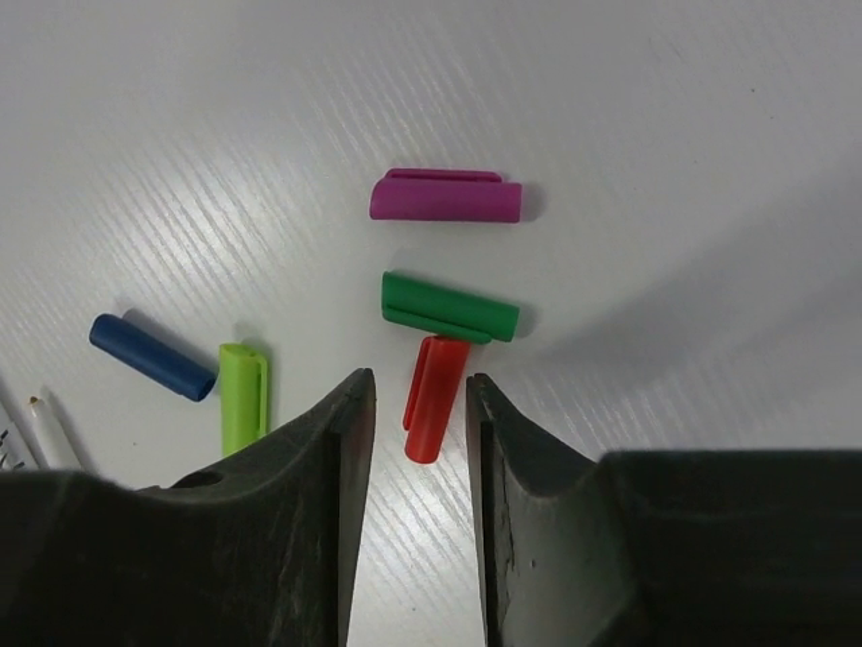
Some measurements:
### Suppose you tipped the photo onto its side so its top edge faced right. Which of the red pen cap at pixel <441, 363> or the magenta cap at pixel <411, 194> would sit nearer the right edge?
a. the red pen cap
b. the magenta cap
b

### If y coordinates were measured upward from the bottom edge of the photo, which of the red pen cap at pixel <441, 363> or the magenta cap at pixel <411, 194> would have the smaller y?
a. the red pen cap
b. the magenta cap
a

